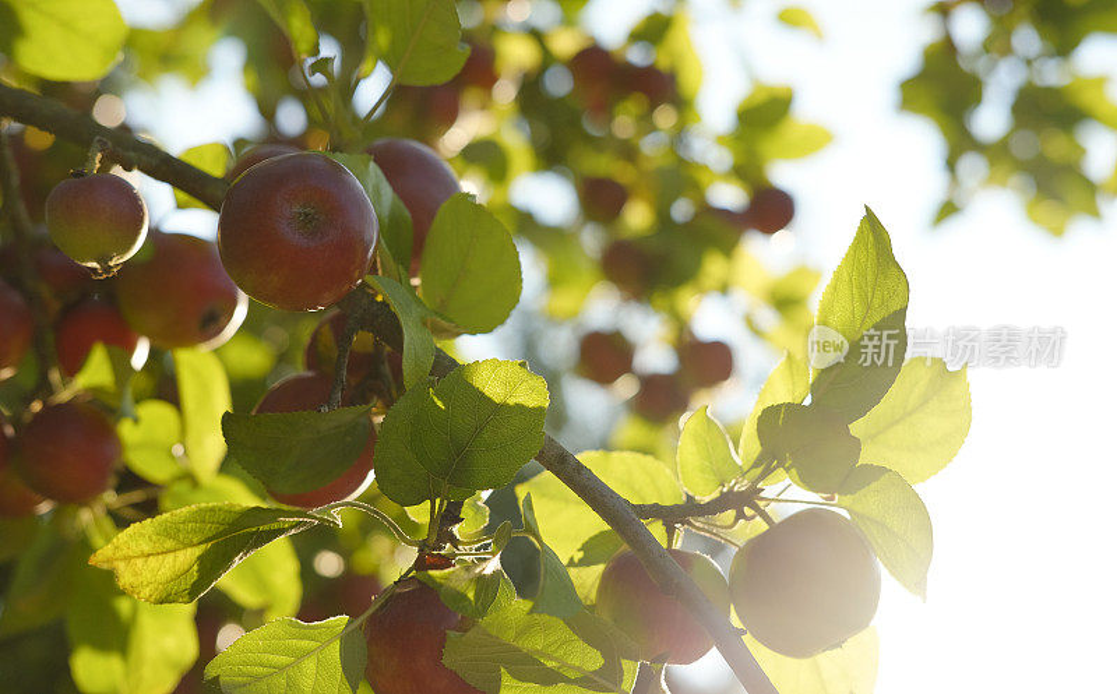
Looking at this photo, what's the depth of the ripe red apple near x=806, y=582 in centimetres? Return JSON.
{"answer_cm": 52.6}
For the log: distance between the spot at x=271, y=197 and the green leaf near x=193, y=546 in centimetres? Return JSON.
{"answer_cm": 13.4}
What distance is the tree branch near x=698, y=506 from the camera at in centimetres? Return JSON.
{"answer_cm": 56.1}
Depth-wise, the leaf stem near x=377, y=517 or the spot at x=349, y=133: which comes first? Return JSON.
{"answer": "leaf stem near x=377, y=517"}
Which object, the spot at x=175, y=303 or the red apple near x=298, y=232, has more distance to the camera? Return JSON.
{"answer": "spot at x=175, y=303"}
